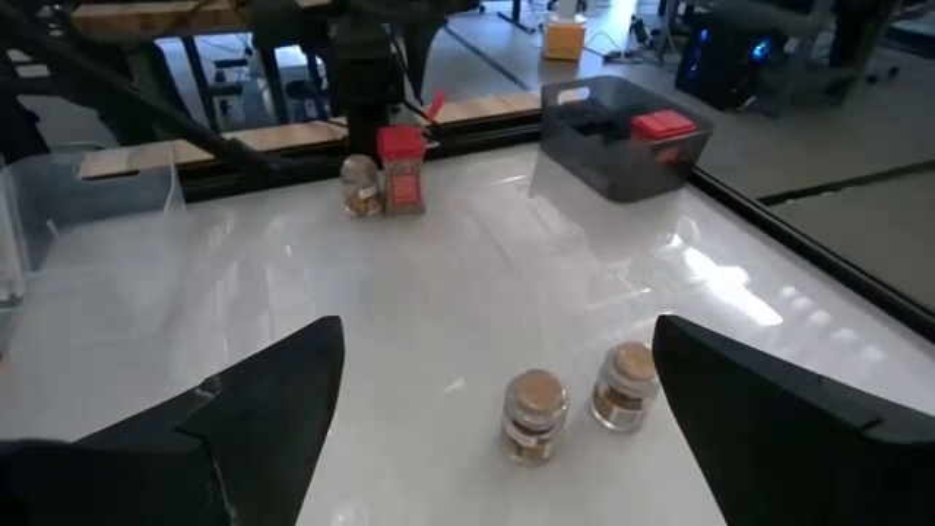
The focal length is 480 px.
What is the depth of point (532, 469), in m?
0.319
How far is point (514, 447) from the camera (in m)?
0.314
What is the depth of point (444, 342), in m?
0.403
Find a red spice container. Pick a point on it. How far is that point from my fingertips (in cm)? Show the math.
Where the fingertips would meet: pixel (514, 343), depth ≈ 10.9 cm
Red spice container: pixel (401, 143), depth ≈ 50.0 cm
Ahead = object depth - fingertip depth = 50.0 - 10.9 = 39.1 cm
Right of the fingertips ≈ -8.0 cm
Down from the fingertips ≈ -14.2 cm
Straight-line distance = √(ahead² + right² + down²) = √(39.1² + (-8.0)² + (-14.2)²) = 42.4 cm
